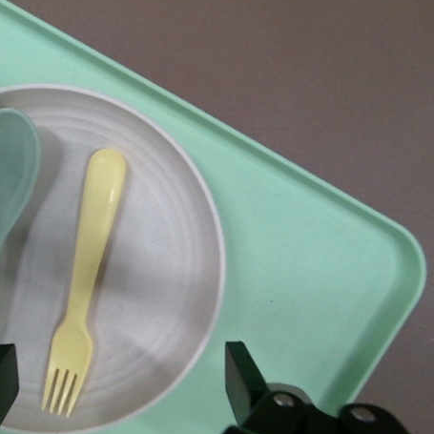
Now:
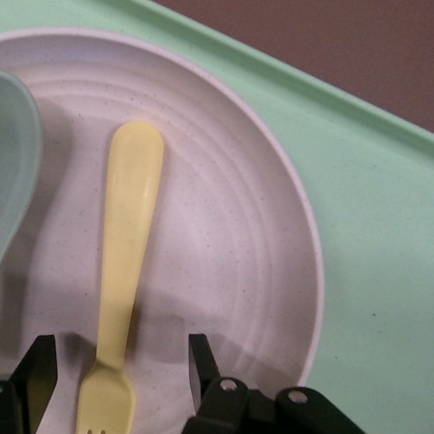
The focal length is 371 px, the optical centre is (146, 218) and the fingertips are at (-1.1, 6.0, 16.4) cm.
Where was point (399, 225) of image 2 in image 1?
[292, 238]
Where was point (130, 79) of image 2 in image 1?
[105, 120]
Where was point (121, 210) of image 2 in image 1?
[92, 211]
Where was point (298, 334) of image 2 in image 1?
[208, 307]
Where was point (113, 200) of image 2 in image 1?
[87, 203]
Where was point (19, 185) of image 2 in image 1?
[21, 188]
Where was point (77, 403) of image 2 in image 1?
[50, 348]
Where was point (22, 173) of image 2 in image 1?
[24, 179]
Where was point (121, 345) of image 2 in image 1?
[84, 308]
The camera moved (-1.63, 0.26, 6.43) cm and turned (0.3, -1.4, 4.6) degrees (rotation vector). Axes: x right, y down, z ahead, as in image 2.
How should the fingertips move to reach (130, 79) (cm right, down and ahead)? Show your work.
Same point in image 1: (105, 120)
Lens distortion: small
With the camera's turn undone = (105, 120) rotated by (-0.3, 1.4, -4.6) degrees = (107, 126)
Disparity in y = 126 - 79 = 47 px
Pixels from centre = 126 - 218 = -92 px
Depth = (focal length * move down - pixels from centre * move ahead) / disparity = (371 * 0.26 - (-92) * 6.43) / 47 = (96.46 - (-591.56)) / 47 = 688.02 / 47 = 14.6 cm
Right of the camera = (x - centre x) * depth / focal length = (130 - 146) * 14.6 / 371 = -0.6 cm
Down from the camera = (y - centre y) * depth / focal length = (79 - 218) * 14.6 / 371 = -5.5 cm
Offset = (right, down, depth) - fingertips = (-0.6, -5.5, 14.6) - (-1.1, 6.0, 16.4) = (0.5, -11.5, -1.8) cm
Would the fingertips close on that exact spot? no
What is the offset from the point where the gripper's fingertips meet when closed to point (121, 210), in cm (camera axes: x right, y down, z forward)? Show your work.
Same point in image 1: (92, 211)
Lens distortion: small
With the camera's turn undone = (92, 211) rotated by (-0.3, 1.4, -4.6) degrees = (101, 217)
Disparity in x = 101 - 121 = -20 px
Pixels from centre = 101 - 146 = -45 px
Depth = (focal length * move right - pixels from centre * move ahead) / disparity = (371 * (-1.63) - (-45) * 6.43) / (-20) = (-604.73 - (-289.35)) / (-20) = -315.38 / (-20) = 15.8 cm
Right of the camera = (x - centre x) * depth / focal length = (121 - 146) * 15.8 / 371 = -1.1 cm
Down from the camera = (y - centre y) * depth / focal length = (210 - 218) * 15.8 / 371 = -0.3 cm
Offset = (right, down, depth) - fingertips = (-1.1, -0.3, 15.8) - (-1.1, 6.0, 16.4) = (0.0, -6.3, -0.6) cm
Would the fingertips close on that exact spot? no
